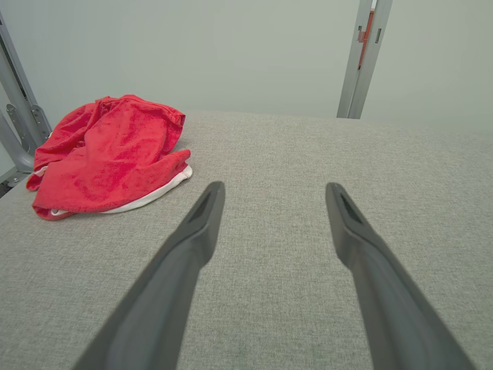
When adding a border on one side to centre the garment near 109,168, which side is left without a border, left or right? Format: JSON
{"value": "right"}
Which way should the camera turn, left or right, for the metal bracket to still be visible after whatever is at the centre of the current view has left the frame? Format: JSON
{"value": "left"}
